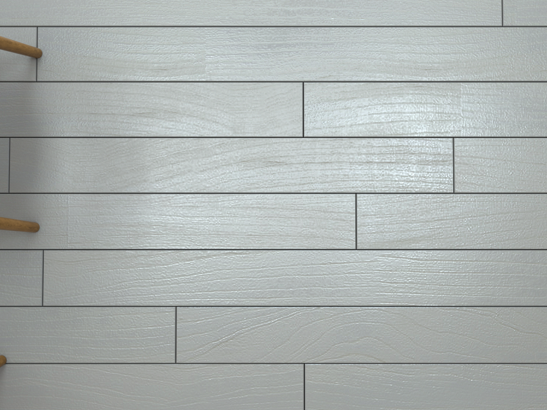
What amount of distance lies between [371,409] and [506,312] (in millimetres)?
382

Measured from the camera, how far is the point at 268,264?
115cm

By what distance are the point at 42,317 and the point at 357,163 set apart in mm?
811

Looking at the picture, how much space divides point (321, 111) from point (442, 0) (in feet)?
1.27

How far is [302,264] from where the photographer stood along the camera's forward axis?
115 centimetres

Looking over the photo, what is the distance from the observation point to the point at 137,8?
115cm

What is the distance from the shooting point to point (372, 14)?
115cm

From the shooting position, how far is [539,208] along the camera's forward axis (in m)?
1.14

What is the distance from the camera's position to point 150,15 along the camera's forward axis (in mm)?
1151

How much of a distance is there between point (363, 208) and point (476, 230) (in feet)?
0.88

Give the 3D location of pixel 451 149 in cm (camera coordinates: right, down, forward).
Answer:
(42, -13, 114)

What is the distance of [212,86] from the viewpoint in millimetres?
1148

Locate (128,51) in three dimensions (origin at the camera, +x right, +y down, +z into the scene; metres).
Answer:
(-0.34, -0.36, 1.15)

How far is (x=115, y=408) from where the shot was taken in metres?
1.15

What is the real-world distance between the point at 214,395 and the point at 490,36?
41.5 inches

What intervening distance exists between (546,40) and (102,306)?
121 centimetres

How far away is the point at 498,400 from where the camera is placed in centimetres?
114

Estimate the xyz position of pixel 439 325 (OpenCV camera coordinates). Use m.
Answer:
(0.38, 0.28, 1.14)
